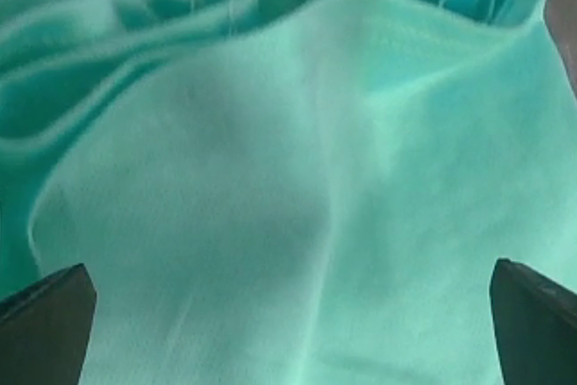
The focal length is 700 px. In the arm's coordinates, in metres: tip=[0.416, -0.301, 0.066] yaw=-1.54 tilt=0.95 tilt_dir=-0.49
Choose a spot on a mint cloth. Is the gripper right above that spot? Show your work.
Mint cloth: at (189, 29)
Where the gripper would land: (243, 267)
Offset right in the image ~ -0.014 m
Offset up in the image ~ 0.053 m
Image right, in the arm's axes = (cos(yaw), sin(yaw)) = (cos(-1.54), sin(-1.54)) = (0.031, -1.000)
Image up, in the arm's axes = (-sin(yaw), cos(yaw)) = (1.000, 0.031)
Move = offset right * image right + offset up * image up = -0.014 * (0.031, -1.000) + 0.053 * (1.000, 0.031) = (0.053, 0.016) m
New position = tip + move = (0.416, -0.301) + (0.053, 0.016) = (0.469, -0.285) m
Distance to move = sqrt(0.053**2 + 0.016**2) = 0.055 m
Lined up (within 0.02 m)? 0.055 >= 0.02, so no
